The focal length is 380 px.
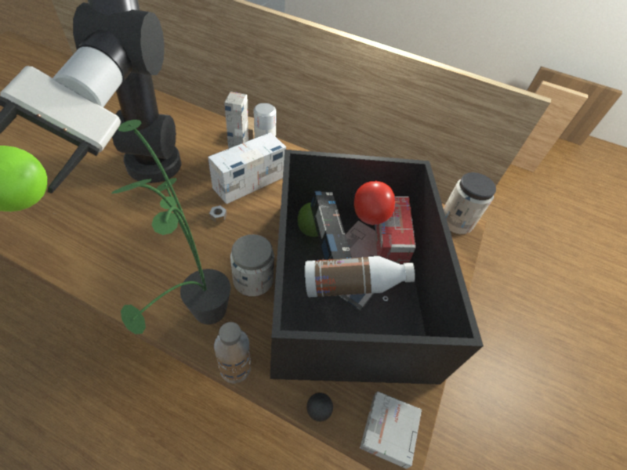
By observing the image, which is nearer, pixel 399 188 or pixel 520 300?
pixel 399 188

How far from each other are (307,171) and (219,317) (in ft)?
1.118

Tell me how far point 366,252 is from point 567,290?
170.3 centimetres

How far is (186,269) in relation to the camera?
769 mm

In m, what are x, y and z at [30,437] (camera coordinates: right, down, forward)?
(-0.992, 0.711, 1.344)

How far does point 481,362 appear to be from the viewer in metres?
1.693

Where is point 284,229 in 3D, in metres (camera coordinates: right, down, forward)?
(-0.049, -0.010, 0.640)

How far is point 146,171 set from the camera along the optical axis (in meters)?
0.880

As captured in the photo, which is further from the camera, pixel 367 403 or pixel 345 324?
pixel 345 324

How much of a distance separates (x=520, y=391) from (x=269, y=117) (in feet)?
5.065

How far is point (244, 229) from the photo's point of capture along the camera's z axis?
2.777 feet

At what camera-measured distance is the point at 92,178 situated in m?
0.896

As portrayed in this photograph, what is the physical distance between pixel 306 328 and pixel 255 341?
96 mm

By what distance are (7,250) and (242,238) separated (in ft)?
1.563

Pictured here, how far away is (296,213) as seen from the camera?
0.889 meters

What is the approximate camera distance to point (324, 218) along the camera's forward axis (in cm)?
73.1

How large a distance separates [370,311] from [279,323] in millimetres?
269

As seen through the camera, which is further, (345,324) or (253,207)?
(253,207)

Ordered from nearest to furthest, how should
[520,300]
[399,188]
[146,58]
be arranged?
1. [146,58]
2. [399,188]
3. [520,300]

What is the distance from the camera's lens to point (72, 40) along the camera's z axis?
4.785 feet

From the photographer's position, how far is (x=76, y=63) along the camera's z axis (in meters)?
0.554

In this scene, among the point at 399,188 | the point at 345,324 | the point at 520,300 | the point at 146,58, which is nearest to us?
the point at 146,58

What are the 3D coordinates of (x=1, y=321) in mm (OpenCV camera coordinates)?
(-1295, 359, 1587)
